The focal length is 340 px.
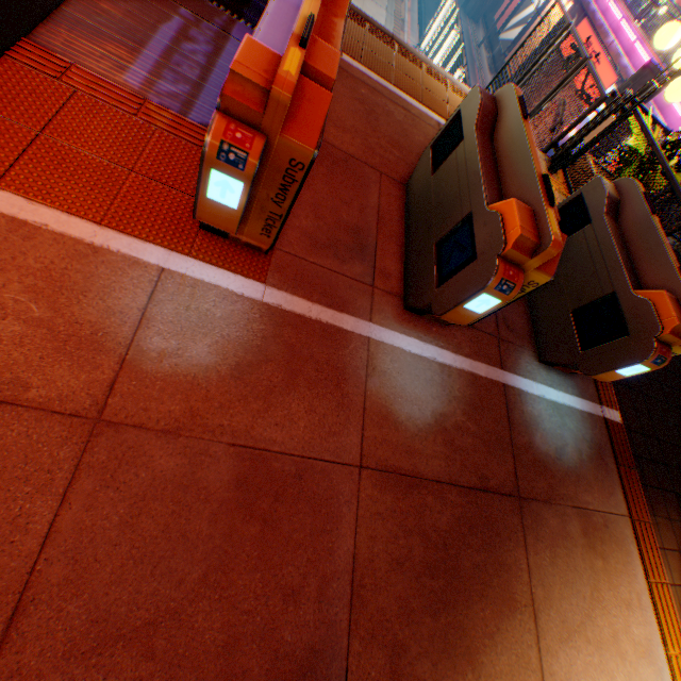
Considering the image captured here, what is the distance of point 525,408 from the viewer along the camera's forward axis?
128 inches

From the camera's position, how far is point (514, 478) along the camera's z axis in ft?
9.30

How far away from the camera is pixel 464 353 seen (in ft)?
10.3

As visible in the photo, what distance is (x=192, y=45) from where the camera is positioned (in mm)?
3068

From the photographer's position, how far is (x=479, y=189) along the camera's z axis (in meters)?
2.51

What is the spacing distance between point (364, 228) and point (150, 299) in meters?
1.96

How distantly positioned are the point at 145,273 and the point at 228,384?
860 millimetres

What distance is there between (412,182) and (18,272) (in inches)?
132

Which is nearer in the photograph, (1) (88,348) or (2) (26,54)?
(1) (88,348)

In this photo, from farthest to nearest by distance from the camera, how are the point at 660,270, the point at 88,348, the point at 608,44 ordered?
1. the point at 608,44
2. the point at 660,270
3. the point at 88,348

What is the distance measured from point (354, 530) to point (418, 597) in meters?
0.58

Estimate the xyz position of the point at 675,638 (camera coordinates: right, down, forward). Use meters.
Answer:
(2.90, 2.58, 2.95)

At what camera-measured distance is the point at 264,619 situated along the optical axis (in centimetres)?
171

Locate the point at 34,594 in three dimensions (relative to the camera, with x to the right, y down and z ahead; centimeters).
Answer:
(-126, 104, 140)

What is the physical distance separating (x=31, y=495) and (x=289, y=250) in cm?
207

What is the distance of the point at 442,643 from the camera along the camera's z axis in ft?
6.75

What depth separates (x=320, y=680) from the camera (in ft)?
5.64

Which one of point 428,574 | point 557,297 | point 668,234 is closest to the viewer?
point 428,574

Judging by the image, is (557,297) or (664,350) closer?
(664,350)

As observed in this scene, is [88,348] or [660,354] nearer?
[88,348]

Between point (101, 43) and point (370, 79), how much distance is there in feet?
9.89

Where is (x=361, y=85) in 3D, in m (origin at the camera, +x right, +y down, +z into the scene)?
(0.26, -3.14, 4.19)

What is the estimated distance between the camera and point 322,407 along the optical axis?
230 cm
